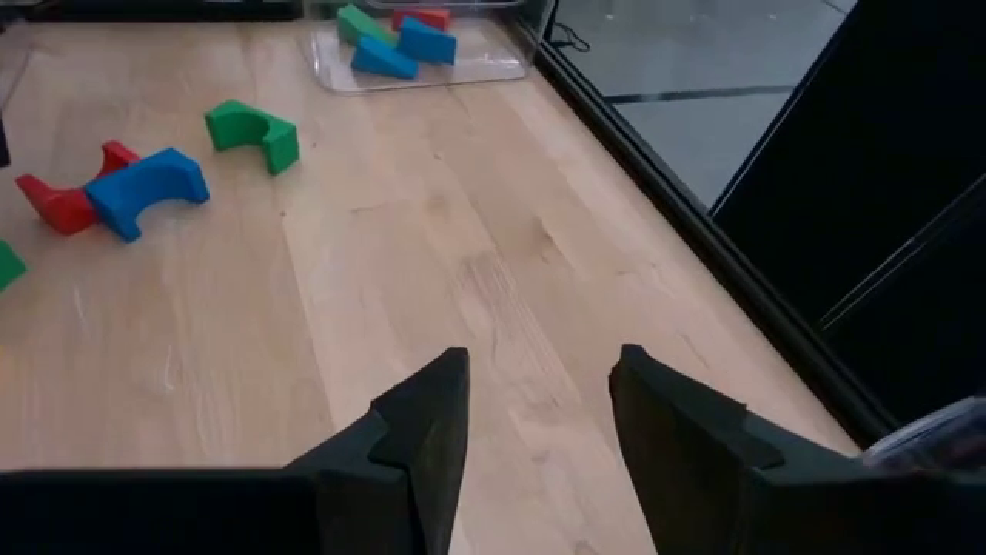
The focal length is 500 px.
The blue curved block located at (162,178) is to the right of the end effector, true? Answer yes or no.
No.
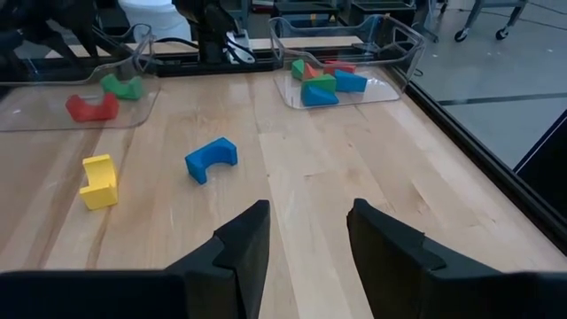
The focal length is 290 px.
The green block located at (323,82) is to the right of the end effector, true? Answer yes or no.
Yes.
